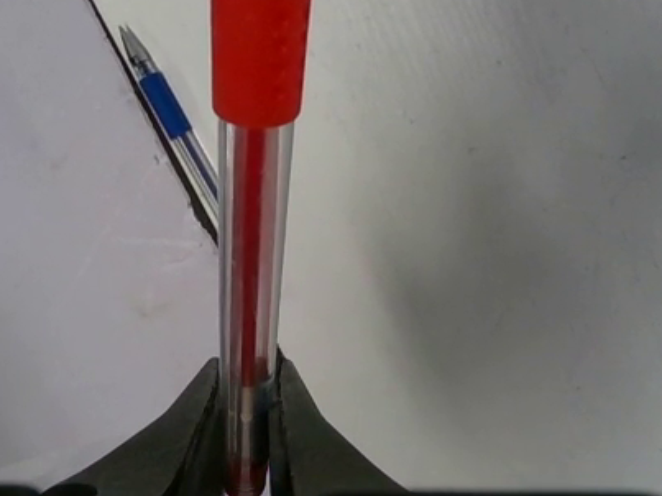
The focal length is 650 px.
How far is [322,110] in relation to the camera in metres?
0.253

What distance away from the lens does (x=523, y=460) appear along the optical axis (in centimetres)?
26.7

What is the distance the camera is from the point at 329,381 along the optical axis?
1.016 feet

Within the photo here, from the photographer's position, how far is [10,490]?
1.26 inches

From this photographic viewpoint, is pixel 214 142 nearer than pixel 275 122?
No

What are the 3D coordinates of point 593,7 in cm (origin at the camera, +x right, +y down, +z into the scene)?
(7.4, -6.7, 19.2)

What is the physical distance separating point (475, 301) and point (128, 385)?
0.258 meters

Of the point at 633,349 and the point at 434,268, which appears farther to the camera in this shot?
the point at 434,268

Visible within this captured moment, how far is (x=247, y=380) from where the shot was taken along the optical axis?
0.357ft

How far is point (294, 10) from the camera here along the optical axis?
0.243ft

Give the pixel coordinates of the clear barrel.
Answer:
(250,225)

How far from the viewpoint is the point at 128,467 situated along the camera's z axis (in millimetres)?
80

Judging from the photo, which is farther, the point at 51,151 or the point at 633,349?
the point at 51,151

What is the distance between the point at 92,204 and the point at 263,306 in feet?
0.922

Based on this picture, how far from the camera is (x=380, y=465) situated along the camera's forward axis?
314 mm

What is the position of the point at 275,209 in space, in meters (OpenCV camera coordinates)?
(-0.008, -0.005, 0.092)

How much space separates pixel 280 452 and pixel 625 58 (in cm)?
16.0

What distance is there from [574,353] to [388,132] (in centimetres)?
10.5
